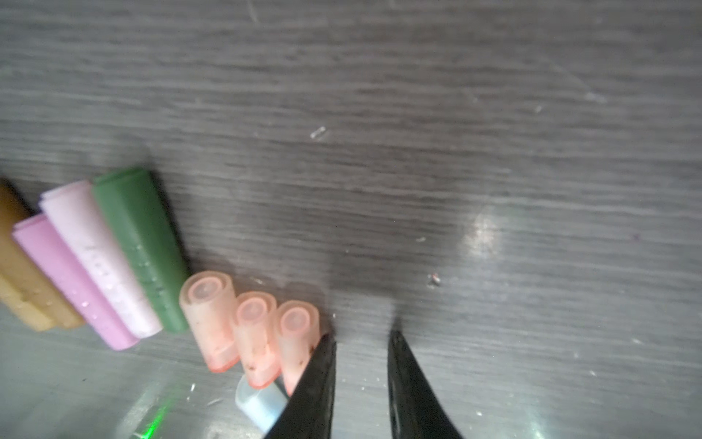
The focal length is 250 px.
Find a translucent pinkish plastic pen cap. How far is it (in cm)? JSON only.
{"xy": [208, 300], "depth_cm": 8.0}
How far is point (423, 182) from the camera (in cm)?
6.2
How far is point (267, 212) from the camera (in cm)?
7.3
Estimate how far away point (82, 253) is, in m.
0.07
